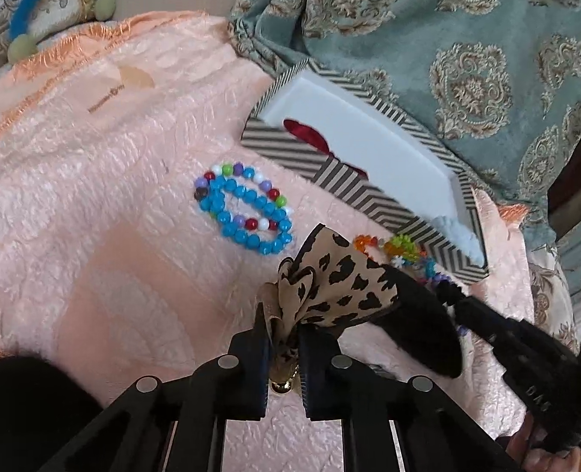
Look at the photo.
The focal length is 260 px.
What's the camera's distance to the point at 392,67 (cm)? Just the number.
38.9
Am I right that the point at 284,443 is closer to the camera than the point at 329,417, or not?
no
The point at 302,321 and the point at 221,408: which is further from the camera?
point at 302,321
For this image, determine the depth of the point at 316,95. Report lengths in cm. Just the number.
34.9
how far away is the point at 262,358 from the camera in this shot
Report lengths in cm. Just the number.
7.8
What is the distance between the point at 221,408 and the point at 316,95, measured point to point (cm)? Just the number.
38.9
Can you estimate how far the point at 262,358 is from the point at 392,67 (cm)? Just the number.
50.9
